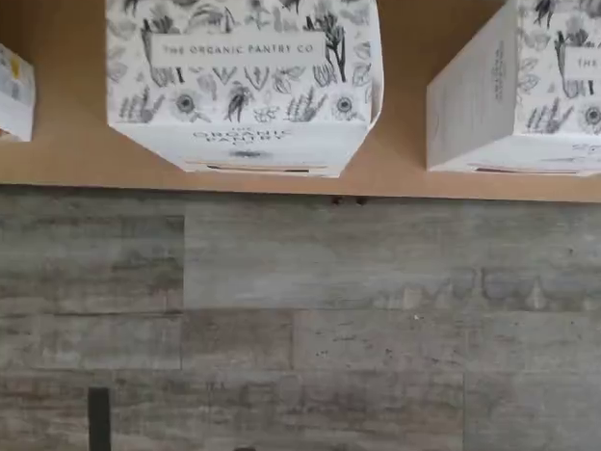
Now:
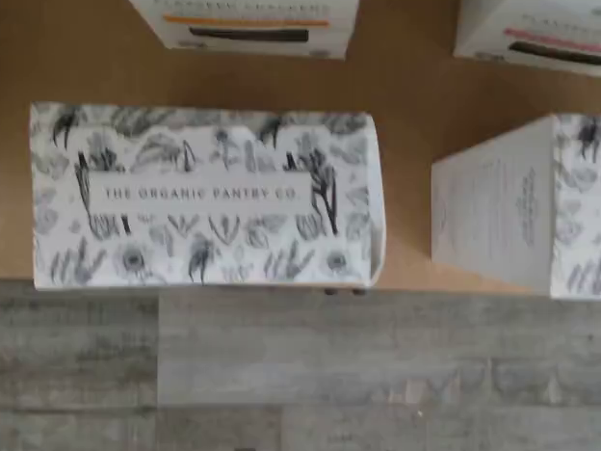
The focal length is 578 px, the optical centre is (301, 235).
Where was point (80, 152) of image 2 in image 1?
[145, 19]
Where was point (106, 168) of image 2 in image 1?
[165, 31]
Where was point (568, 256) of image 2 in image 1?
[528, 102]
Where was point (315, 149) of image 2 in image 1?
[328, 12]
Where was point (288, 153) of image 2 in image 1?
[307, 16]
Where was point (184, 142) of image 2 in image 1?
[226, 9]
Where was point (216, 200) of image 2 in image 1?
[250, 54]
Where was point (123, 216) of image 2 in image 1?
[178, 68]
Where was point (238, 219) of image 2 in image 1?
[268, 69]
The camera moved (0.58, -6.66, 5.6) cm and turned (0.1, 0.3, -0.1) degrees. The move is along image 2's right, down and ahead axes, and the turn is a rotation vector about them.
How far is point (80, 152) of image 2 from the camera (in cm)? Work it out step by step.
Match in image 1: (145, 19)
Lens distortion: small
Corrected for the turn = (145, 19) rotated by (-0.1, -0.3, 0.1) degrees = (142, 20)
Shift in y = 20 - 152 = -132 px
Pixels from centre = 20 - 235 = -215 px
Depth = (focal length × move down - pixels from centre × move ahead) / shift = (578 × (-6.66) - (-215) × 5.6) / (-132) = (-3849.48 - (-1204)) / (-132) = -2645.48 / (-132) = 20.0 cm
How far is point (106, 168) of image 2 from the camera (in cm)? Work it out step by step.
Match in image 1: (165, 31)
Lens distortion: small
Corrected for the turn = (165, 31) rotated by (-0.1, -0.3, 0.1) degrees = (162, 32)
Shift in y = 32 - 168 = -136 px
Pixels from centre = 32 - 235 = -203 px
Depth = (focal length × move down - pixels from centre × move ahead) / shift = (578 × (-6.66) - (-203) × 5.6) / (-136) = (-3849.48 - (-1136.8)) / (-136) = -2712.68 / (-136) = 19.9 cm
